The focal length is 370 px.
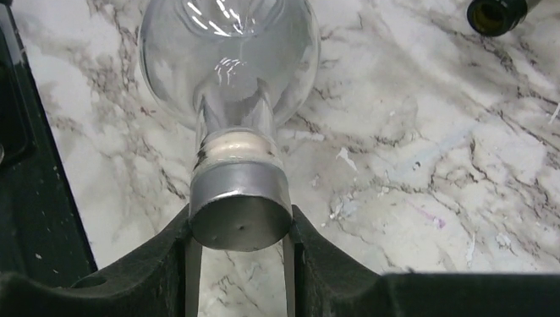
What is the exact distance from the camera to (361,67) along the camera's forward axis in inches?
10.64

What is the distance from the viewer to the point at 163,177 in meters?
0.253

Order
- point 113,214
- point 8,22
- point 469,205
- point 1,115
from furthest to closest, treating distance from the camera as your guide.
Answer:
point 8,22
point 1,115
point 113,214
point 469,205

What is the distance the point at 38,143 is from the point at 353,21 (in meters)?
0.269

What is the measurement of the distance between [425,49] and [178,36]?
18.4 centimetres

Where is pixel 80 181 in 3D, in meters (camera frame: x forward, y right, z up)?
(0.261, -0.147, -0.017)

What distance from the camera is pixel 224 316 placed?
0.207 m

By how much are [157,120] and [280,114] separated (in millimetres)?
141

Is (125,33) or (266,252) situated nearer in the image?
(266,252)

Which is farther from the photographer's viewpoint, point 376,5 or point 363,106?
point 376,5

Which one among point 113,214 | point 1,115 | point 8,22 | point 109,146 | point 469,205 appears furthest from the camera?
point 8,22

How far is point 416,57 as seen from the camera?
26.7cm

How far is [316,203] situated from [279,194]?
11.7 centimetres

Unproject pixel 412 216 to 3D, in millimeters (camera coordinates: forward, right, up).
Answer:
(218, 77, -34)

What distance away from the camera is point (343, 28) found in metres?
0.289

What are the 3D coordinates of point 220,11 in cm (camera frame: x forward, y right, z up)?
(16.4, -2.7, 6.6)

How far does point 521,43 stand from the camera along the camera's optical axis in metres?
0.260

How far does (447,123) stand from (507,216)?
6.6 centimetres

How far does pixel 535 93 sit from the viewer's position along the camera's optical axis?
24.2 cm

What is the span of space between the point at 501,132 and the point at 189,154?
0.667ft

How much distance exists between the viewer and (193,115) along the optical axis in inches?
6.48

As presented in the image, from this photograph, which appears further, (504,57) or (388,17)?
(388,17)

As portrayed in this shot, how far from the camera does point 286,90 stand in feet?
0.554
